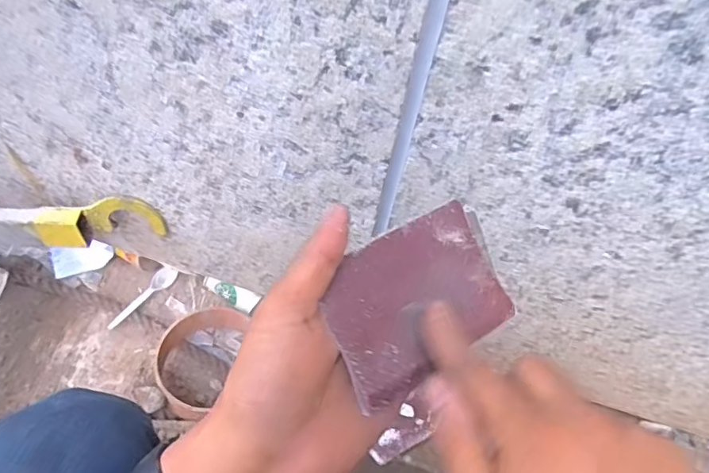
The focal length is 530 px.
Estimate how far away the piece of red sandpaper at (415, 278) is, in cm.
29.1
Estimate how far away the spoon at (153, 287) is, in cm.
87.8
